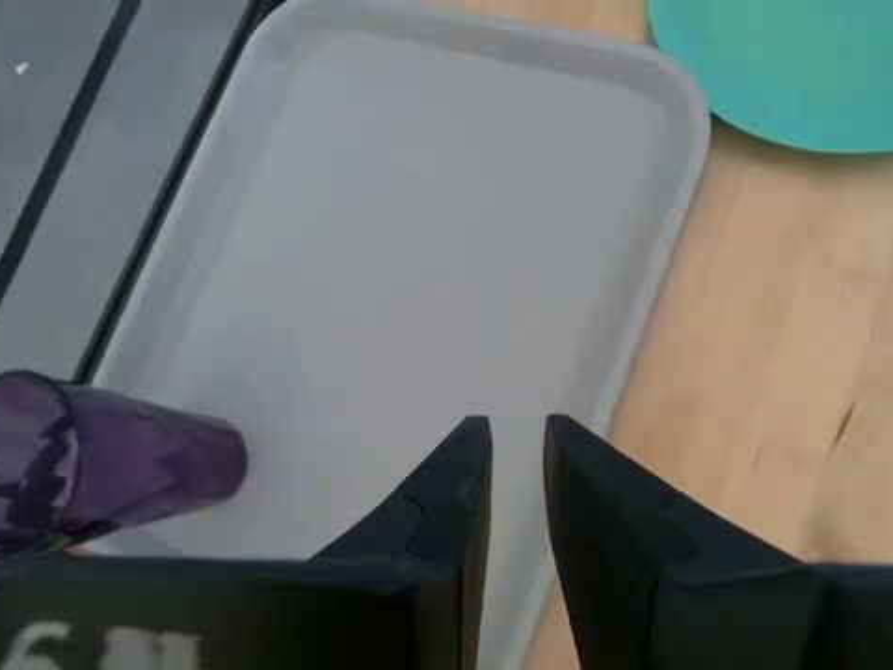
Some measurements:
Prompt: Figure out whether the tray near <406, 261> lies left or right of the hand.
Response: Left.

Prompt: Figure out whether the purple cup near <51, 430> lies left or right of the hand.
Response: Left.

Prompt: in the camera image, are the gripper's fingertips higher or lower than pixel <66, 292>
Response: Lower.

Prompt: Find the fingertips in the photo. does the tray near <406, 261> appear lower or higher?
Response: Higher.

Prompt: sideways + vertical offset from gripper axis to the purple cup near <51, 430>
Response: 22.8 centimetres to the left, 10.0 centimetres down.

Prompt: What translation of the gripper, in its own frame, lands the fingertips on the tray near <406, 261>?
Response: 4.6 centimetres to the left, 3.9 centimetres down, 32.9 centimetres forward.

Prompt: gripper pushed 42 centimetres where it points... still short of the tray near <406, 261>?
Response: Nope.

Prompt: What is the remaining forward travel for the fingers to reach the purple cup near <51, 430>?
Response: Around 18.8 centimetres.

